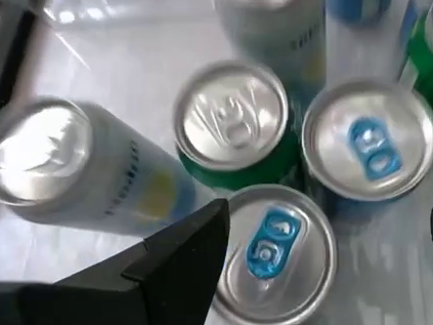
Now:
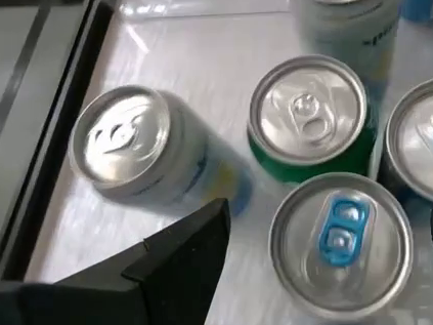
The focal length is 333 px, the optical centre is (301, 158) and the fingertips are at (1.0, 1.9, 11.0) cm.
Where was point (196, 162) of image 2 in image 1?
[125, 173]
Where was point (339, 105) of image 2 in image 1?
[261, 108]
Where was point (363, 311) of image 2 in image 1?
[289, 320]
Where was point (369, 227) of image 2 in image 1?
[297, 238]
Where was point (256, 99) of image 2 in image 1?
[178, 107]
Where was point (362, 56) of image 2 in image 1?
[291, 59]
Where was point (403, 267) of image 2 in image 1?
[328, 274]
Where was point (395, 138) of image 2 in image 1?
[312, 139]
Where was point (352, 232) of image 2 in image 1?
[278, 244]
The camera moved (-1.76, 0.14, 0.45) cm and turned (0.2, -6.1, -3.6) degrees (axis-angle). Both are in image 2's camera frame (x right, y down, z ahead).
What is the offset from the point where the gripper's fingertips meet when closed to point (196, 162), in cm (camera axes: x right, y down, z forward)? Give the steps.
Match in image 1: (125, 173)
Lens distortion: small
Corrected for the turn = (125, 173) rotated by (-0.2, 6.1, 3.6) degrees = (167, 164)
Parallax in x = 167 - 196 = -29 px
Pixels from centre = 167 - 301 = -134 px
Depth = (focal length × move right - pixels from centre × move ahead) / parallax = (333 × (-1.76) - (-134) × 0.45) / (-29) = (-586.08 - (-60.3)) / (-29) = -525.78 / (-29) = 18.1 cm
Right of the camera = (x - centre x) × depth / focal length = (196 - 301) × 18.1 / 333 = -5.7 cm
Down from the camera = (y - centre y) × depth / focal length = (162 - 158) × 18.1 / 333 = 0.2 cm
From the fingertips = (right, down, depth) - fingertips = (-5.7, 0.2, 18.1) - (1.0, 1.9, 11.0) = (-6.7, -1.7, 7.1) cm
Between the fingers? no
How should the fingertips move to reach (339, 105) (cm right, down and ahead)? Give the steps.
Match in image 1: (261, 108)
Lens distortion: small
Corrected for the turn = (261, 108) rotated by (-0.2, 6.1, 3.6) degrees = (300, 108)
Parallax in x = 300 - 339 = -39 px
Pixels from centre = 300 - 301 = -1 px
Depth = (focal length × move right - pixels from centre × move ahead) / parallax = (333 × (-1.76) - (-1) × 0.45) / (-39) = (-586.08 - (-0.45)) / (-39) = -585.63 / (-39) = 15.0 cm
Right of the camera = (x - centre x) × depth / focal length = (339 - 301) × 15.0 / 333 = 1.7 cm
Down from the camera = (y - centre y) × depth / focal length = (105 - 158) × 15.0 / 333 = -2.4 cm
From the fingertips = (right, down, depth) - fingertips = (1.7, -2.4, 15.0) - (1.0, 1.9, 11.0) = (0.7, -4.3, 4.0) cm
Between the fingers? no
